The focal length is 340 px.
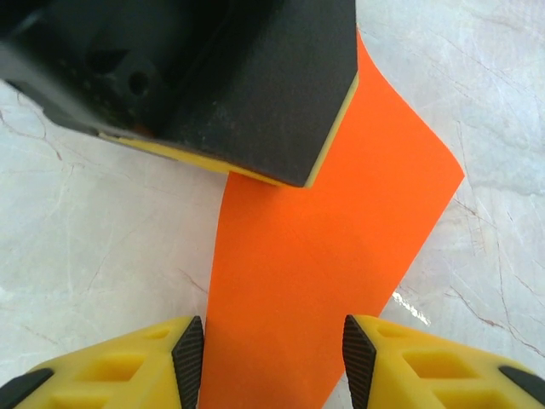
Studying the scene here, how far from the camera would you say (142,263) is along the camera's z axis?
0.409 ft

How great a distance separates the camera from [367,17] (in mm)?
211

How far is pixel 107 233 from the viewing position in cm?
12.5

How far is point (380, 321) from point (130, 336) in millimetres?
60

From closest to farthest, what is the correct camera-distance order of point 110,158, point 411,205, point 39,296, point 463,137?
point 39,296, point 110,158, point 411,205, point 463,137

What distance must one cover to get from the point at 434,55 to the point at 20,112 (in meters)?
0.229

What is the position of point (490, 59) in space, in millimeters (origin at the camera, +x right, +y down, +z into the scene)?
(151, -100, 225)

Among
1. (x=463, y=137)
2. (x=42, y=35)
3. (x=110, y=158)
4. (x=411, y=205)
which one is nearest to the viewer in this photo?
(x=42, y=35)

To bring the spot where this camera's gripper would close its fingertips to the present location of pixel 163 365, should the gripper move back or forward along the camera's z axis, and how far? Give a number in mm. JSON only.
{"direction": "back", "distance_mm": 29}

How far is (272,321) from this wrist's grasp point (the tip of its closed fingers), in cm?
3.3

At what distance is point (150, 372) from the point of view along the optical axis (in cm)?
6.1

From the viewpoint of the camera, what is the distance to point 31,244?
0.118 meters

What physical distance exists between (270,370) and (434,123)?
0.158 metres

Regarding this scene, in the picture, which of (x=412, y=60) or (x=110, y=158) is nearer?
(x=110, y=158)

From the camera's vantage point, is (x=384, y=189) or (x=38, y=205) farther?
(x=384, y=189)

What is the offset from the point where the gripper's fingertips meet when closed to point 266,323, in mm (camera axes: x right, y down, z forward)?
(-2, 8, 31)

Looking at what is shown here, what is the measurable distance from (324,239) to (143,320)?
76 millimetres

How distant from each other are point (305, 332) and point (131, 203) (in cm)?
8.4

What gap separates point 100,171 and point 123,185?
0.011m

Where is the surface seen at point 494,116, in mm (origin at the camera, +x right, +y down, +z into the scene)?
(139, -55, 204)

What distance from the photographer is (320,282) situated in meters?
0.134

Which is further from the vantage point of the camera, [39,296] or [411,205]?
[411,205]

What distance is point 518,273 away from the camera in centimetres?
16.4

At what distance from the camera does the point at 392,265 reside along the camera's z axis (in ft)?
0.480

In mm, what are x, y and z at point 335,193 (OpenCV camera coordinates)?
(30, -5, 147)

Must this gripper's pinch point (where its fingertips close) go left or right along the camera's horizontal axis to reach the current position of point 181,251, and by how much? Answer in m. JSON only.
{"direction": "left", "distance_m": 0.035}

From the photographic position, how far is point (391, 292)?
14.3 centimetres
